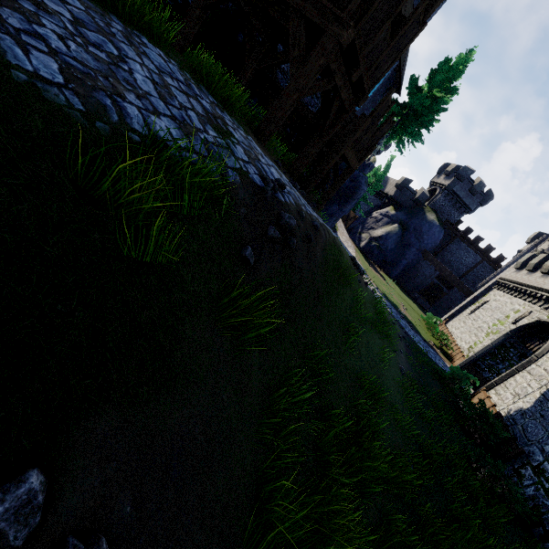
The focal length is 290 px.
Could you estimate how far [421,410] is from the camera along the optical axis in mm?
10789

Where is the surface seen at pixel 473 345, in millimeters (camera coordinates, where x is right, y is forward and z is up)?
(16098, 24111, -5769)

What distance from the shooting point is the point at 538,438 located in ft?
41.3

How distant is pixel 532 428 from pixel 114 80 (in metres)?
18.8

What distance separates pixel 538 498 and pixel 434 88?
92.0 ft

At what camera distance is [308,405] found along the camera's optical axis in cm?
437

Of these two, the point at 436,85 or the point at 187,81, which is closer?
the point at 187,81

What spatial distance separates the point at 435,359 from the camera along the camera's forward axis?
797 inches

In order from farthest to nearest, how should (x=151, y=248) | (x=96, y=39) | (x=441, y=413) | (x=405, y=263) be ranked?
(x=405, y=263), (x=441, y=413), (x=96, y=39), (x=151, y=248)

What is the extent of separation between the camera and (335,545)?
3318 mm

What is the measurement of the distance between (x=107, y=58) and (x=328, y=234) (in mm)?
4891

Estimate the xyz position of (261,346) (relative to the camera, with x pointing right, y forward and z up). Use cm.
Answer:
(-17, 375, -92)

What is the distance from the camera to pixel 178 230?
258cm

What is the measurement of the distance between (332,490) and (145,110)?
194 inches

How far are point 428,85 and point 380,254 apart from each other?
2034 centimetres

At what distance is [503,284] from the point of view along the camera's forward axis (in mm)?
29503

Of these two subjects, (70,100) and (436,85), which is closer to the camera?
(70,100)

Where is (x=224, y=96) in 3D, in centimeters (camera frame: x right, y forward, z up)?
(-97, 555, 339)

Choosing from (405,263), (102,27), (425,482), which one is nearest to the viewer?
(102,27)

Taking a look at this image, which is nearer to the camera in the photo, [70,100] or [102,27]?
[70,100]

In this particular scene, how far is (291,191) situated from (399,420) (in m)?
6.67

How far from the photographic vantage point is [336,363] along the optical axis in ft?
19.1

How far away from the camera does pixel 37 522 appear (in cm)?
120
